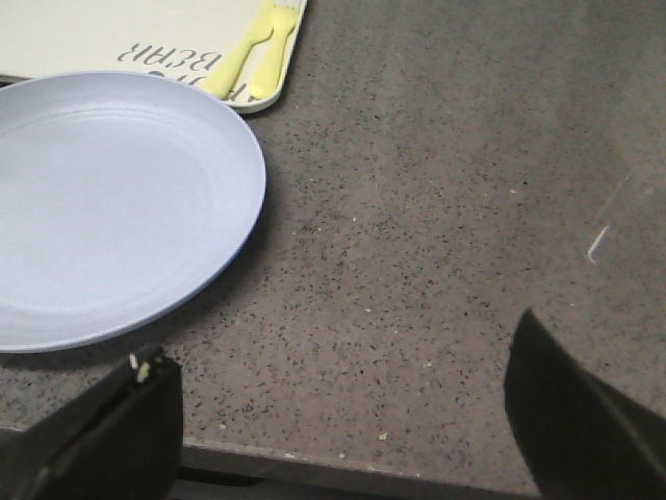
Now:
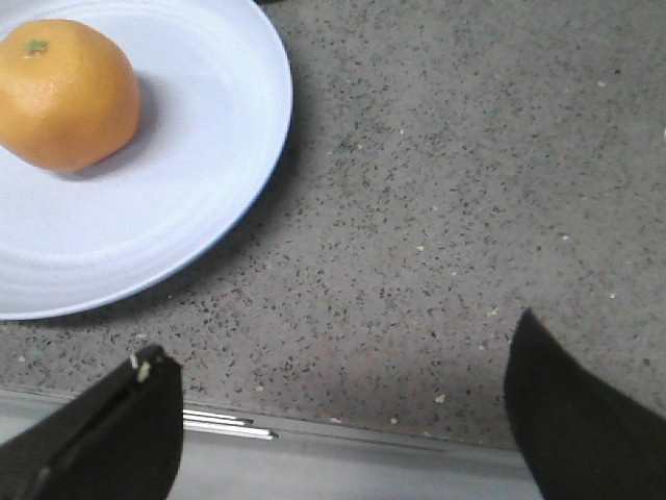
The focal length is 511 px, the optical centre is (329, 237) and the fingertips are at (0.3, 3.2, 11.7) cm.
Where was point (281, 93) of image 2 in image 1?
[256, 181]
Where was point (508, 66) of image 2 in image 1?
[439, 175]
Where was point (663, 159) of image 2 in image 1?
[563, 249]
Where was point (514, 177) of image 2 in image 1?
[445, 258]
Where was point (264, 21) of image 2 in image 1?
[244, 127]
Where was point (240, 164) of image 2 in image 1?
[218, 236]
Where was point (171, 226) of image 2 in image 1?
[153, 285]
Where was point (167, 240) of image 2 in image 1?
[148, 296]
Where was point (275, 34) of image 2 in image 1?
[253, 137]
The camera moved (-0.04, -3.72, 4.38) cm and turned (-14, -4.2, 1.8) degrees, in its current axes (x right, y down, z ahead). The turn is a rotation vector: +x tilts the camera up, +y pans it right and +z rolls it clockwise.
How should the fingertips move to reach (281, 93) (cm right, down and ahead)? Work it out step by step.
Same point in image 1: (256, 181)
Lens distortion: small
Corrected for the turn = (256, 181) rotated by (14, 4.2, -1.8) degrees = (287, 51)
Parallax in y = 51 - 93 = -42 px
Pixels from centre = 51 - 237 = -186 px
Depth = (focal length × move down - pixels from centre × move ahead) / parallax = (511 × (-3.72) - (-186) × 4.38) / (-42) = (-1900.92 - (-814.68)) / (-42) = -1086.24 / (-42) = 25.9 cm
Right of the camera = (x - centre x) × depth / focal length = (281 - 329) × 25.9 / 511 = -2.4 cm
Down from the camera = (y - centre y) × depth / focal length = (93 - 237) × 25.9 / 511 = -7.3 cm
From the fingertips = (right, down, depth) - fingertips = (-2.4, -7.3, 25.9) - (0.3, 3.2, 11.7) = (-2.7, -10.5, 14.2) cm
Between the fingers? no
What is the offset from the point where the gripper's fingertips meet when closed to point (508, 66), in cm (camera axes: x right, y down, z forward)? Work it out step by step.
Same point in image 1: (439, 175)
Lens distortion: small, but the parallax is too slight for a reliable depth
Estimated depth ≈ 30.4 cm
Right of the camera ≈ 10.5 cm
Down from the camera ≈ -10.1 cm
From the fingertips = (right, down, depth) - fingertips = (10.5, -10.1, 30.4) - (0.3, 3.2, 11.7) = (10.2, -13.3, 18.7) cm
Between the fingers? no
